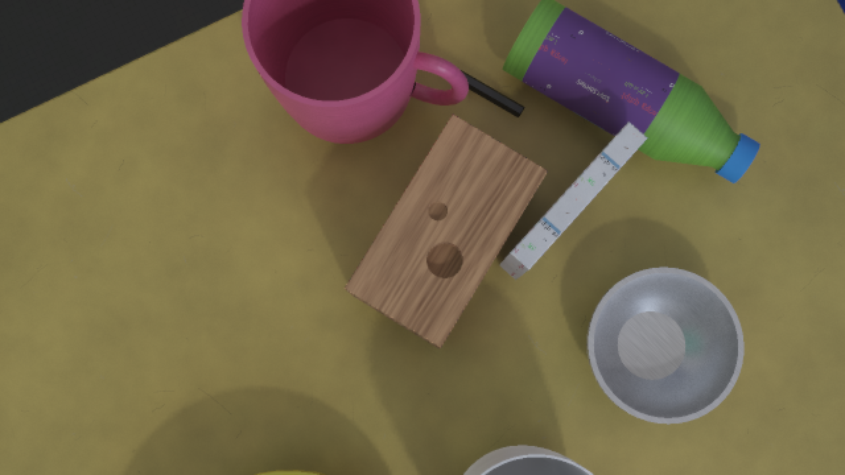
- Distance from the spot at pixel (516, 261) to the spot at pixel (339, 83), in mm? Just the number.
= 182
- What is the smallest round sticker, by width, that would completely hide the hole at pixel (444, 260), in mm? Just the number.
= 21
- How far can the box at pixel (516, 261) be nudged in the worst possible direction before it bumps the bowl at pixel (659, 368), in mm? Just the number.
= 46
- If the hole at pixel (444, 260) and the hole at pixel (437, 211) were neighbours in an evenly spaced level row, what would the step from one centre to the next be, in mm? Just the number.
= 29
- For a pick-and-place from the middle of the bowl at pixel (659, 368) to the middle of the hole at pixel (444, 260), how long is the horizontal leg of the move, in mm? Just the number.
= 145
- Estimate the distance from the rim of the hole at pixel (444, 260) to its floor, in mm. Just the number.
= 10
